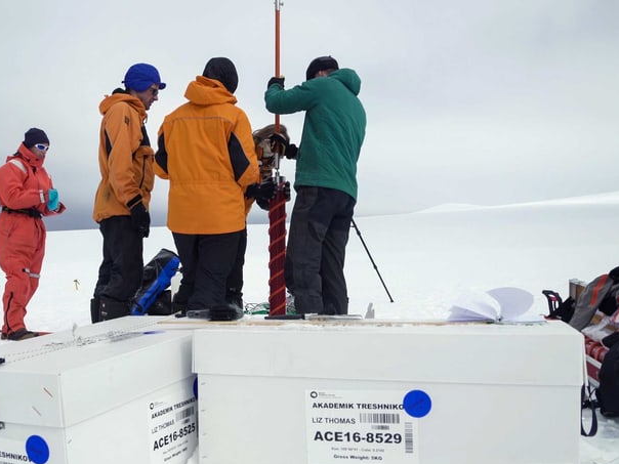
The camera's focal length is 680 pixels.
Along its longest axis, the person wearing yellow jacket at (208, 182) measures 4.8 ft.
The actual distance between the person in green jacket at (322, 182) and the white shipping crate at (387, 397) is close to 6.5 ft.
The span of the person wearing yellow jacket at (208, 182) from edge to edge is 1.9 ft.
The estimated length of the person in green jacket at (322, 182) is 5.0 ft.
